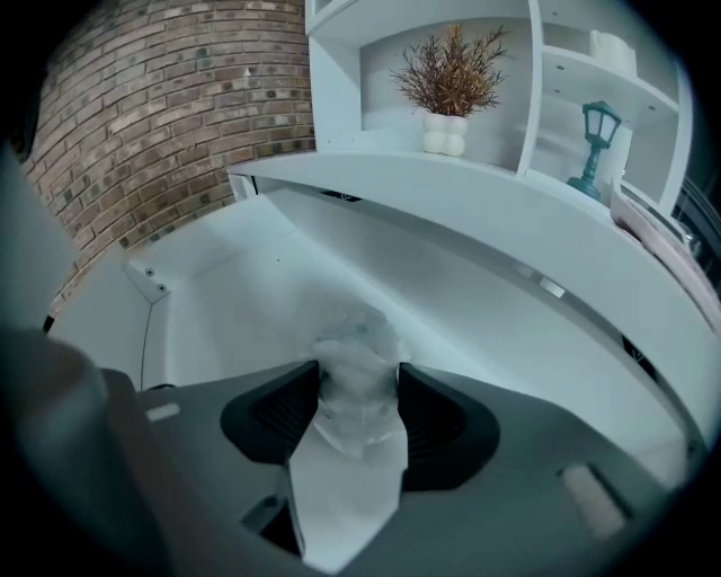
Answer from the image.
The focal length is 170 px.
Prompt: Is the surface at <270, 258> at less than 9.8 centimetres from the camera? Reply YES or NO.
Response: NO

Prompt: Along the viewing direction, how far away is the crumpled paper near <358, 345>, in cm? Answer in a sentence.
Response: I'd estimate 10 centimetres.

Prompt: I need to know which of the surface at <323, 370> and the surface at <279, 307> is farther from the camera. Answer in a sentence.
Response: The more distant is the surface at <279, 307>.

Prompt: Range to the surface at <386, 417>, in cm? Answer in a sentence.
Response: The camera is 9 centimetres from the surface at <386, 417>.

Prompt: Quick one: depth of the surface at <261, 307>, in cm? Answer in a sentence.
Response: It's 17 centimetres away.

